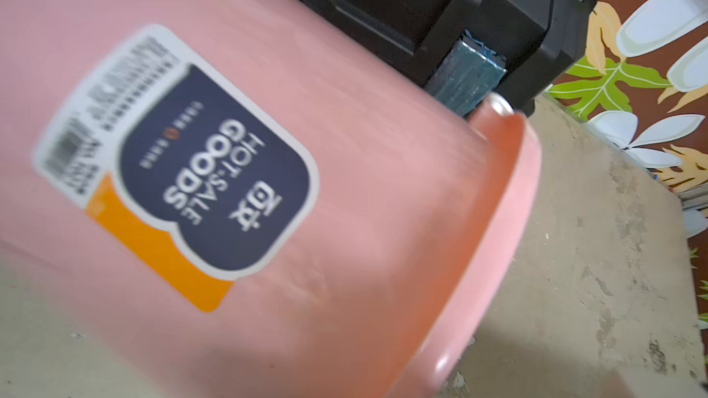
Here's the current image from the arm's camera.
Say the depth of the dark label at (217, 181).
1) 5.6 cm 2) 8.9 cm
-> 2)
How much jaw opening does the dark label at (217, 181) require?
1) 6.9 cm 2) 17.6 cm 3) 11.1 cm
-> 1)
How far away does the blurred barcode at (68, 156) sit from the point where this was shot?
1) 5.8 cm 2) 13.6 cm 3) 8.9 cm 4) 20.8 cm
-> 3)
Give me the range from the camera to the bucket at (374, 260).
1) 4.9 cm 2) 8.9 cm
-> 2)
